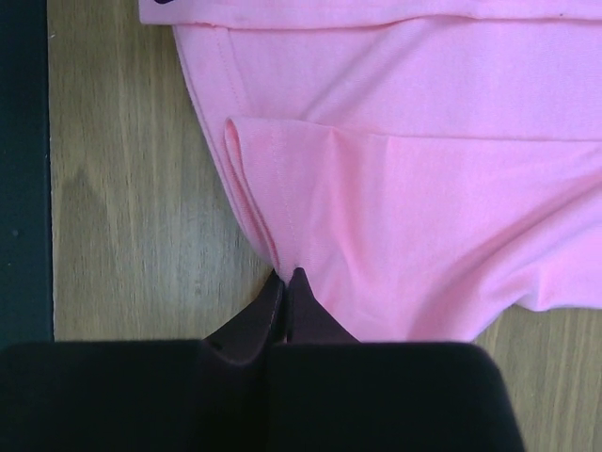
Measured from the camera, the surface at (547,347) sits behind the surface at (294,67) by 0.034 m.
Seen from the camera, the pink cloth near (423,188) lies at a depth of 0.180 m.
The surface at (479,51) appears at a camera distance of 0.170 m.
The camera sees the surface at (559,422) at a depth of 0.213 m.
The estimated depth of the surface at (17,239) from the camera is 0.182 m.
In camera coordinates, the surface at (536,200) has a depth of 0.185 m.
